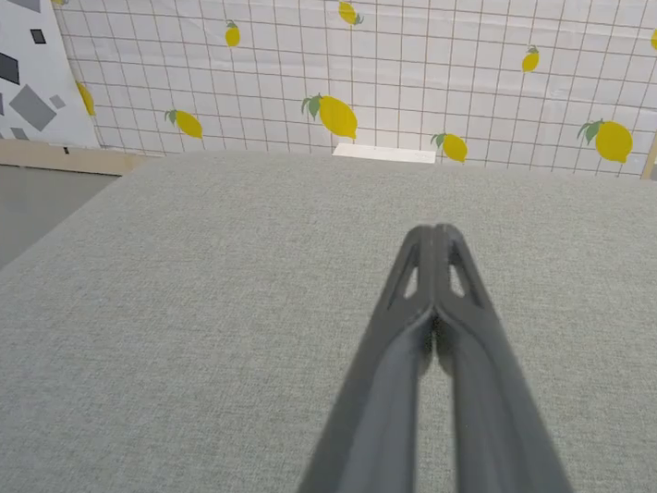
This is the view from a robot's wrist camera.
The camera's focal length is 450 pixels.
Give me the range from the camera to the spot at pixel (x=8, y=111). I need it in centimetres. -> 113 centimetres
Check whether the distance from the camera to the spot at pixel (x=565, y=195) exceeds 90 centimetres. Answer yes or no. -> No
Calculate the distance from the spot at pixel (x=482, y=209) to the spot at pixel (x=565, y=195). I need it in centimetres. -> 9 centimetres
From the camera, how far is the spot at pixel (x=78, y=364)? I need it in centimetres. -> 28 centimetres
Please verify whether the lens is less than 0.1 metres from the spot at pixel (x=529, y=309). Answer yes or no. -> No
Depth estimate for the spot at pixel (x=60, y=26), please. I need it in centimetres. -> 96 centimetres
